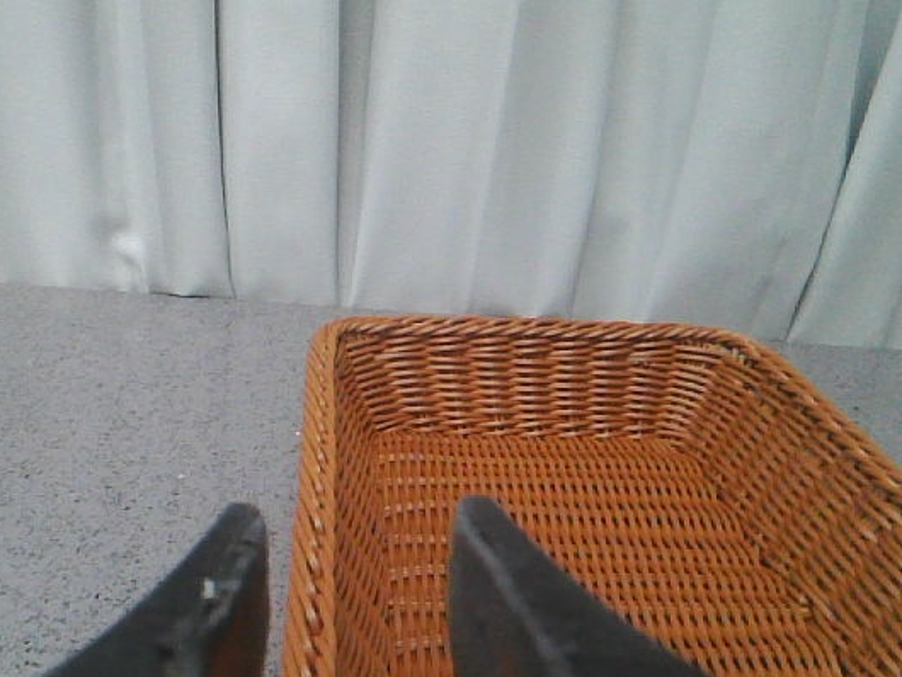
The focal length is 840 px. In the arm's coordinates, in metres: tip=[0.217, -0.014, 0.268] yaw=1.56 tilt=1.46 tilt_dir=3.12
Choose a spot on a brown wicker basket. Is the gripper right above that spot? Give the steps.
Brown wicker basket: at (666, 455)
Going straight down, the gripper lands: below the image
Offset right in the image ~ 0.184 m
Offset up in the image ~ 0.286 m
Image right, in the arm's axes = (cos(yaw), sin(yaw)) = (cos(1.56), sin(1.56)) = (0.011, 1.000)
Image up, in the arm's axes = (-sin(yaw), cos(yaw)) = (-1.000, 0.011)
Move = offset right * image right + offset up * image up = 0.184 * (0.011, 1.000) + 0.286 * (-1.000, 0.011) = (-0.284, 0.187) m
New position = tip + move = (0.217, -0.014) + (-0.284, 0.187) = (-0.067, 0.173) m
Distance to move = sqrt((-0.284)**2 + 0.187**2) = 0.340 m
Lined up (within 0.02 m)? 0.340 >= 0.02, so no
